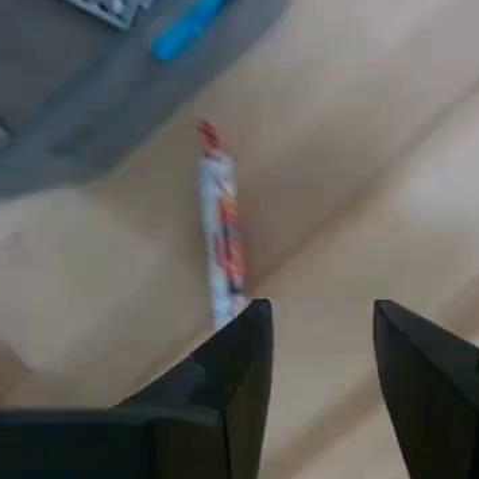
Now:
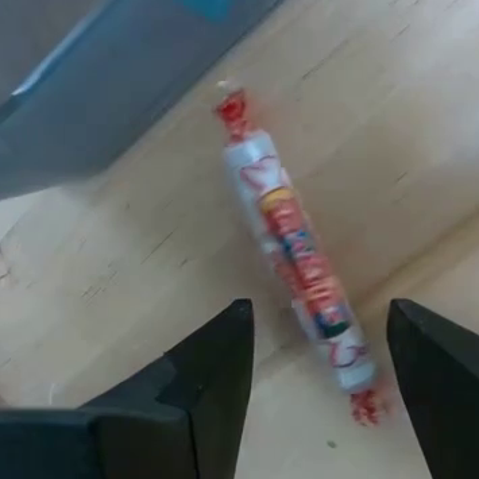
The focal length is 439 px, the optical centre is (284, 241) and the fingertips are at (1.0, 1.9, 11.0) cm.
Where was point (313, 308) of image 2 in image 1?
[229, 273]
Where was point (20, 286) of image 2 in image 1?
[31, 264]
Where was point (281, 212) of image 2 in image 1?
[229, 211]
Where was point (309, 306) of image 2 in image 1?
[227, 272]
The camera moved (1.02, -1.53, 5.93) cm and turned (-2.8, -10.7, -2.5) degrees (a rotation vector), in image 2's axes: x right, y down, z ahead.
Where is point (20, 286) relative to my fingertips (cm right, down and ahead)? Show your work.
In image 1: (31, 264)
Lens distortion: small
Without the rotation = (31, 264) rotated by (2.8, 10.7, 2.5) degrees = (131, 233)
Shift in x = 131 - 20 = 111 px
Pixels from centre = 131 - 284 = -153 px
Depth = (focal length * move right - pixels from centre * move ahead) / shift = (439 * 1.02 - (-153) * 5.93) / 111 = (447.78 - (-907.29)) / 111 = 1355.07 / 111 = 12.2 cm
Right of the camera = (x - centre x) * depth / focal length = (20 - 284) * 12.2 / 439 = -7.3 cm
Down from the camera = (y - centre y) * depth / focal length = (286 - 241) * 12.2 / 439 = 1.3 cm
Offset = (right, down, depth) - fingertips = (-7.3, 1.3, 12.2) - (1.0, 1.9, 11.0) = (-8.3, -0.6, 1.2) cm
Between the fingers? no
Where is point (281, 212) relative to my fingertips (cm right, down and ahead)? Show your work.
In image 1: (229, 211)
Lens distortion: small
Without the rotation = (229, 211) rotated by (2.8, 10.7, 2.5) degrees = (313, 189)
Shift in x = 313 - 281 = 32 px
Pixels from centre = 313 - 284 = 29 px
Depth = (focal length * move right - pixels from centre * move ahead) / shift = (439 * 1.02 - 29 * 5.93) / 32 = (447.78 - 171.97) / 32 = 275.81 / 32 = 8.6 cm
Right of the camera = (x - centre x) * depth / focal length = (281 - 284) * 8.6 / 439 = -0.1 cm
Down from the camera = (y - centre y) * depth / focal length = (212 - 241) * 8.6 / 439 = -0.6 cm
Offset = (right, down, depth) - fingertips = (-0.1, -0.6, 8.6) - (1.0, 1.9, 11.0) = (-1.1, -2.5, -2.4) cm
Between the fingers? no
